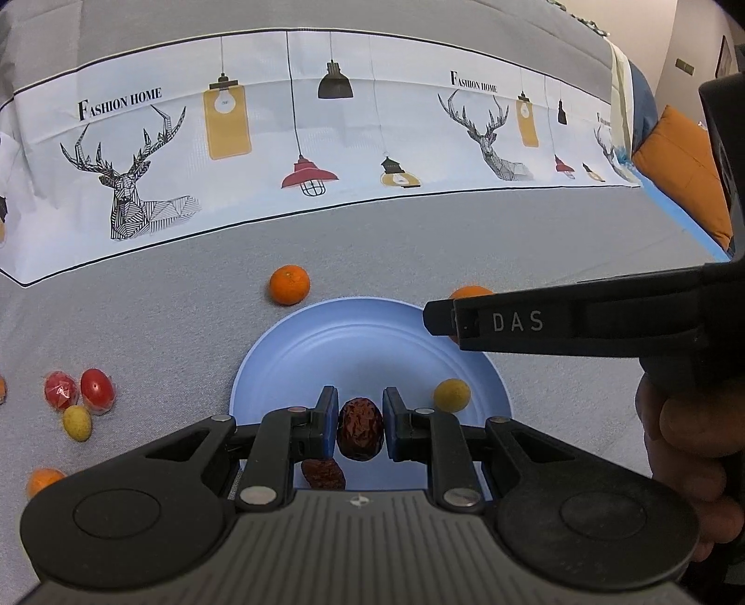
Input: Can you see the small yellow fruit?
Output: yes
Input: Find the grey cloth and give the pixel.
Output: x=154, y=303
